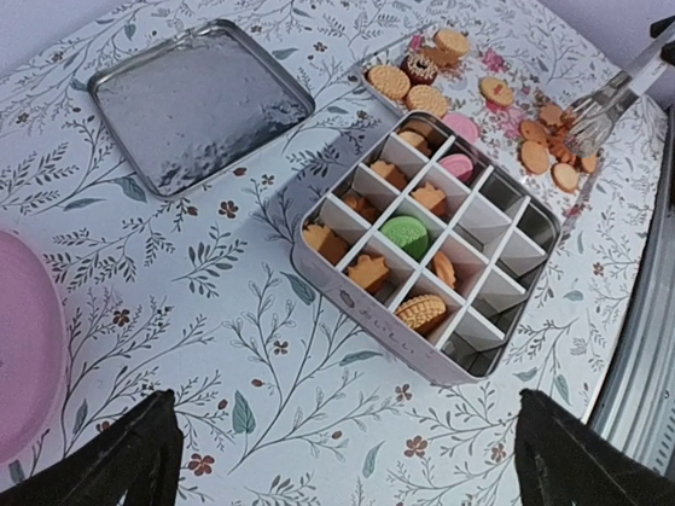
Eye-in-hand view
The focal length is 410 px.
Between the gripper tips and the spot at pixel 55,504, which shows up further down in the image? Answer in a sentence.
In the image, the spot at pixel 55,504 appears further down.
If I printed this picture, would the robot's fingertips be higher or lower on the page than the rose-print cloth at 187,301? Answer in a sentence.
The robot's fingertips are lower in the picture.
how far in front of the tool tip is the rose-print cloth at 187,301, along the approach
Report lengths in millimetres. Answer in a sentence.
The axial distance from the jaws to the rose-print cloth at 187,301 is 177 millimetres.
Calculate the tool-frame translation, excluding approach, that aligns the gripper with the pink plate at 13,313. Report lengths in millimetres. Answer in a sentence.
In the tool frame, pointing the fingers straight at the pink plate at 13,313 calls for a shift of 268 millimetres left and 95 millimetres down.
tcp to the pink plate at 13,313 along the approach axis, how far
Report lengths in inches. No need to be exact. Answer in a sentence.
The forward offset of the pink plate at 13,313 from the gripper's fingertips along the gripper's axis is 5 inches.
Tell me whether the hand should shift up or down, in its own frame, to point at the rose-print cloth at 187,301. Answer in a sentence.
In the gripper's own frame, pointing straight at the rose-print cloth at 187,301 requires the gripper to move down.
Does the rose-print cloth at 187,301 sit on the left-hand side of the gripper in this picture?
yes
